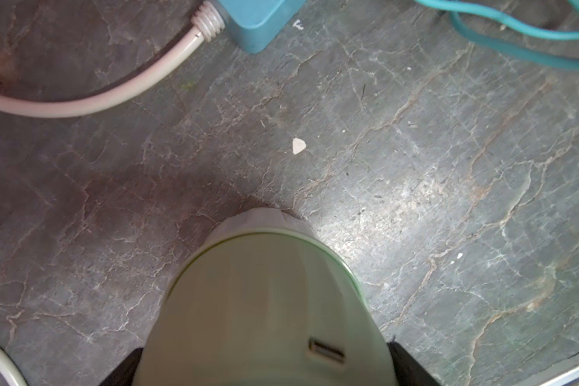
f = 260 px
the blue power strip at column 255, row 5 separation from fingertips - 135 mm.
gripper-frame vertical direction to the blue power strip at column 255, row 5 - Up.
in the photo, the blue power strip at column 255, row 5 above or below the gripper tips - Above.
